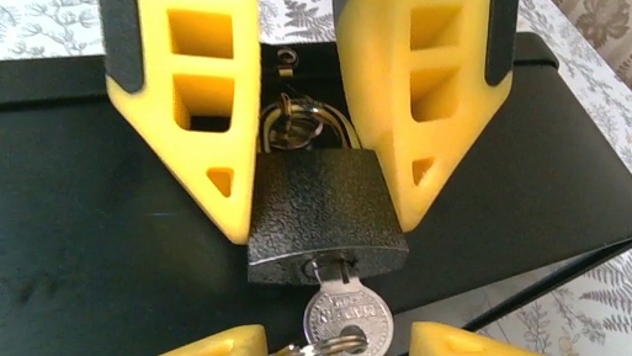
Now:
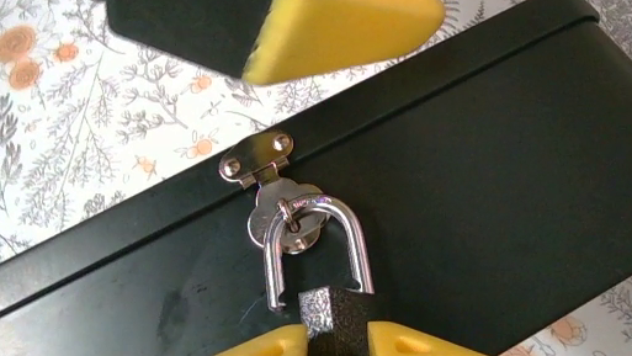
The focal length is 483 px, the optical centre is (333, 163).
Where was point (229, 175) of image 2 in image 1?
moved
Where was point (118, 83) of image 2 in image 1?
[21, 14]
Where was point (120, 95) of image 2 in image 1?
[19, 26]
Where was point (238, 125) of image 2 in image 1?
hidden
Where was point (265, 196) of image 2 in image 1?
moved
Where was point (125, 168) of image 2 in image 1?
hidden
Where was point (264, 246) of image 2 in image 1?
moved
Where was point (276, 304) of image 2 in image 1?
moved
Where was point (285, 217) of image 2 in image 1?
moved
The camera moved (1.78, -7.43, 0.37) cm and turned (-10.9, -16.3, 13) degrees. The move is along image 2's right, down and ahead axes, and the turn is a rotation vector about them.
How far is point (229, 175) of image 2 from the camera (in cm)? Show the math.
Match in image 1: it moved, so can't triangulate
Depth ≈ 13.7 cm
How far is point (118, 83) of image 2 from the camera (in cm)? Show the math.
Match in image 1: (21, 14)
Lens distortion: small
Corrected for the turn = (21, 14) rotated by (10.9, 16.3, -13) degrees = (144, -9)
Parallax in y = -9 − 83 = -92 px
Pixels from centre = -9 − 163 = -172 px
Depth = (focal length × move down − pixels from centre × move ahead) / parallax = (483 × (-7.43) − (-172) × 0.37) / (-92) = (-3588.69 − (-63.64)) / (-92) = -3525.05 / (-92) = 38.3 cm
